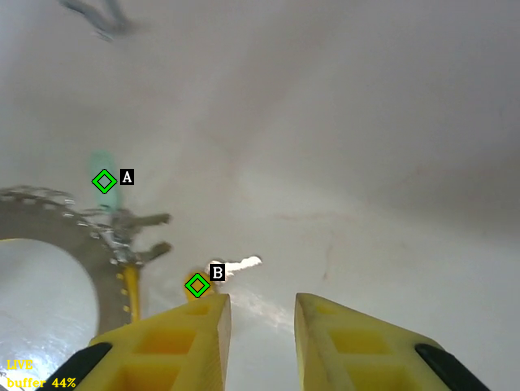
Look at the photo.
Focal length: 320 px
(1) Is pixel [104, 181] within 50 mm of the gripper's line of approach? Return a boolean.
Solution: False
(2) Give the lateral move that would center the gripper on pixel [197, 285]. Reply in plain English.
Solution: The lateral offset of pixel [197, 285] from the gripper fingertips is 43 mm to the left.
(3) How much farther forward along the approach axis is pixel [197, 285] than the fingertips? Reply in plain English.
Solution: The gripper's remaining advance to be level with pixel [197, 285] is 93 mm.
